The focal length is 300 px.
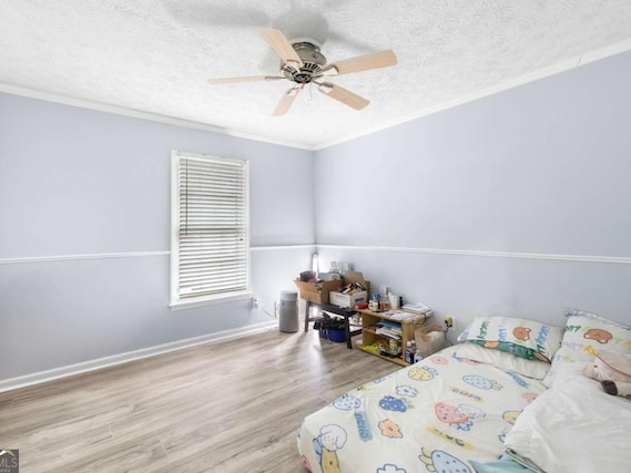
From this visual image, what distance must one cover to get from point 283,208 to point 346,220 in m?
0.92

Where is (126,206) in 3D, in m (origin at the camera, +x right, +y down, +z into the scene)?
(-1.98, -0.31, 3.01)

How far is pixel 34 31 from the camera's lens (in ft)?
6.08

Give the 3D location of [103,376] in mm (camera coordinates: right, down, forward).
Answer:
(-1998, 1315, 2695)

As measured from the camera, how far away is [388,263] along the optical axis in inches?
142

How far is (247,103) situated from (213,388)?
2.69 m

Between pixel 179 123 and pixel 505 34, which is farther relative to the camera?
pixel 179 123

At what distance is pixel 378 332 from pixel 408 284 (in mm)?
664

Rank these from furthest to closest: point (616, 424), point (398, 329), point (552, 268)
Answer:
point (398, 329), point (552, 268), point (616, 424)

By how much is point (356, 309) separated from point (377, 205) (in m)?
1.31

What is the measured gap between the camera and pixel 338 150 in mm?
4230

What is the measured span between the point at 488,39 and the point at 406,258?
2104 mm

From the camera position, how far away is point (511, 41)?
2102 mm

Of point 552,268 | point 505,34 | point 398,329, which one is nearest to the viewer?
point 505,34

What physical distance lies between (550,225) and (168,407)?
11.1 ft

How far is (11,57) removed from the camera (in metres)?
2.08

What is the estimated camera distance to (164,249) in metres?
3.25

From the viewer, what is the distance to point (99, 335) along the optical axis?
9.33 ft

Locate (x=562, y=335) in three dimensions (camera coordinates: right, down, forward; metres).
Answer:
(1.88, 0.75, 2.34)

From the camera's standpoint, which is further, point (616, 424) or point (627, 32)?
point (627, 32)

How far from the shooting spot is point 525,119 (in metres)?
2.60

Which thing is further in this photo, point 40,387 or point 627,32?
point 40,387

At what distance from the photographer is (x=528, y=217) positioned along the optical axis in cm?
260
